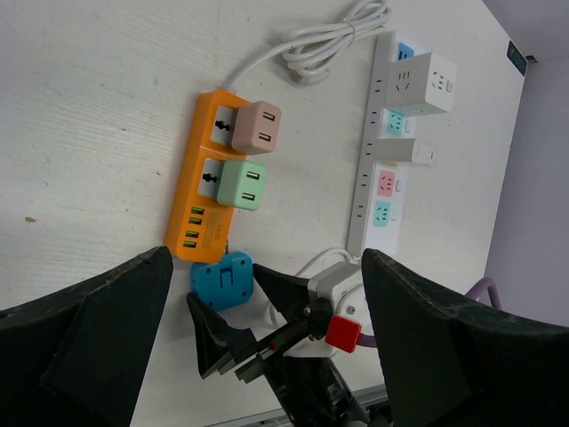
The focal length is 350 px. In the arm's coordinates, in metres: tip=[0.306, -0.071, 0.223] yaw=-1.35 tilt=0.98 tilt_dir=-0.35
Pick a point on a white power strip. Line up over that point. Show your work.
White power strip: pixel (380, 181)
Spot straight below the gripper: (128, 215)
Gap right in the picture ≈ 0.313 m
Gap up in the picture ≈ 0.027 m
Picture right, in the arm's axes = (cos(yaw), sin(yaw)) = (cos(-1.35), sin(-1.35)) = (0.219, -0.976)
Picture up, in the arm's axes = (-sin(yaw), cos(yaw)) = (0.976, 0.219)
Move = gap right * picture right + gap up * picture up = 0.313 * (0.219, -0.976) + 0.027 * (0.976, 0.219) = (0.095, -0.300) m
Goal = tip + move = (0.306, -0.071) + (0.095, -0.300) = (0.401, -0.371) m
Length of the move = sqrt(0.095^2 + (-0.300)^2) = 0.315 m
Already lined up (within 0.02 m)? 0.315 >= 0.02, so no
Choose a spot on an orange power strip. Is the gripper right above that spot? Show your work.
Orange power strip: pixel (200, 221)
Spot straight below the gripper: (128, 215)
Gap right in the picture ≈ 0.056 m
Gap up in the picture ≈ -0.007 m
Picture right, in the arm's axes = (cos(yaw), sin(yaw)) = (cos(-1.35), sin(-1.35)) = (0.219, -0.976)
Picture up, in the arm's axes = (-sin(yaw), cos(yaw)) = (0.976, 0.219)
Move = gap right * picture right + gap up * picture up = 0.056 * (0.219, -0.976) + (-0.007) * (0.976, 0.219) = (0.005, -0.056) m
Goal = tip + move = (0.306, -0.071) + (0.005, -0.056) = (0.311, -0.127) m
Length of the move = sqrt(0.005^2 + (-0.056)^2) = 0.056 m
Lined up (within 0.02 m)? 0.056 >= 0.02, so no
